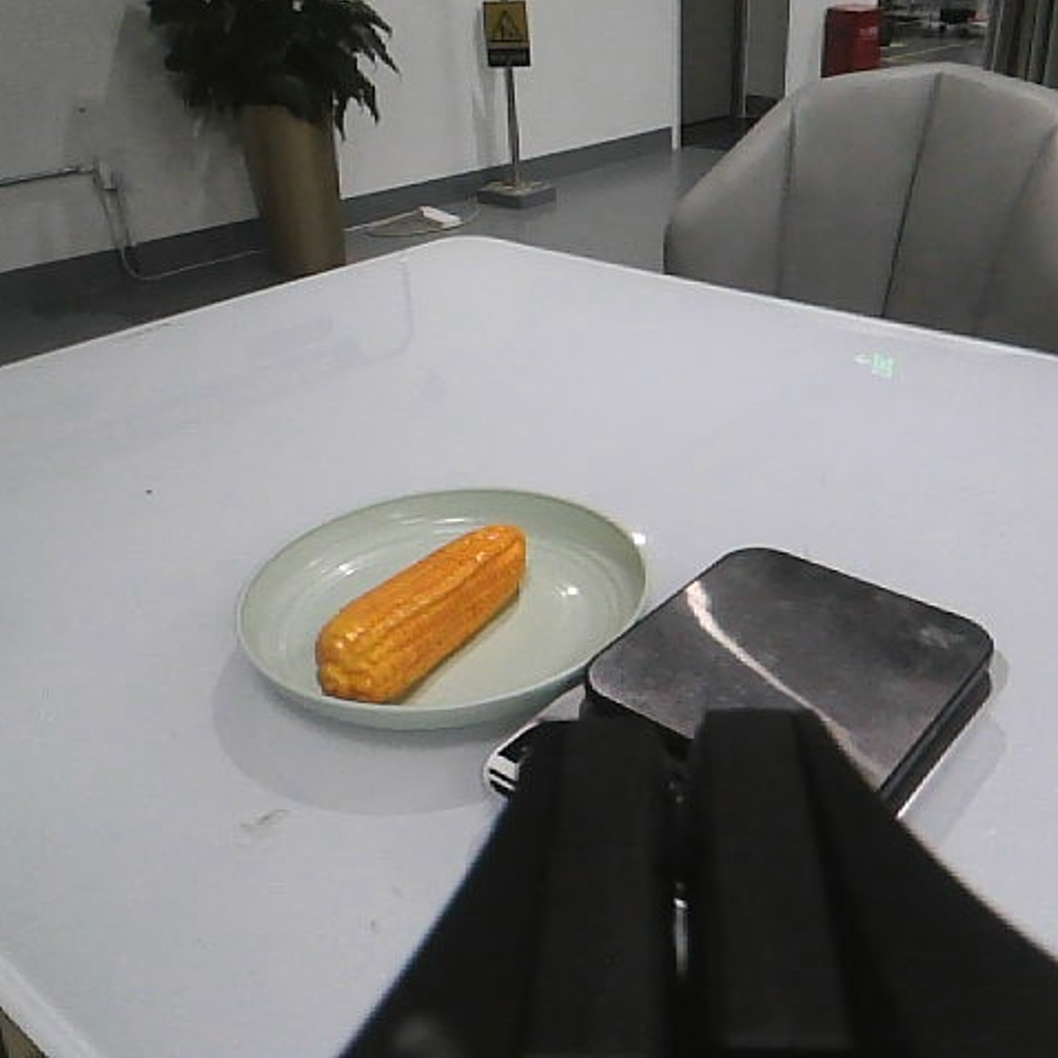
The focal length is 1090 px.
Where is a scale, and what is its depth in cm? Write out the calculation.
Location: (804, 653)
Edge pixels: (586, 669), (989, 687)
Apparent span = √((989 − 586)² + (687 − 669)²) = 403 px
Actual span ≈ 16.9 cm
Distance = focal length × actual span ÷ apparent span = 1090 × 16.9 ÷ 403 = 45.7 cm
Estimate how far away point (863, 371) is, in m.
0.852
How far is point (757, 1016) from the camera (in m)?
0.081
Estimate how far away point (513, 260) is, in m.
1.135
